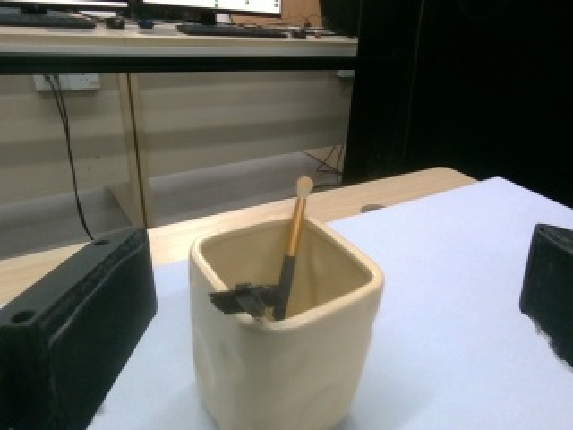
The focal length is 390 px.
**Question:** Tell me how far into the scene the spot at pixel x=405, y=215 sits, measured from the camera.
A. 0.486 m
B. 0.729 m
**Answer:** A

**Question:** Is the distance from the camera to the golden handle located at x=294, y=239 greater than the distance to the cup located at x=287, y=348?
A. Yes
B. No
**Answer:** A

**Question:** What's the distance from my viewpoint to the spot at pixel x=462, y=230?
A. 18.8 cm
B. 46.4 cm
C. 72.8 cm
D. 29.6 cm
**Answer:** B

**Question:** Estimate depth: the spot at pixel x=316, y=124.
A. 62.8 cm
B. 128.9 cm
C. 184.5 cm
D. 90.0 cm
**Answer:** C

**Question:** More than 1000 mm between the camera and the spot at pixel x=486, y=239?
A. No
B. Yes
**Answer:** A

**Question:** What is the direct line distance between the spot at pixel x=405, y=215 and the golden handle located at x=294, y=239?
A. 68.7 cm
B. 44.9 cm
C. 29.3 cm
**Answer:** C

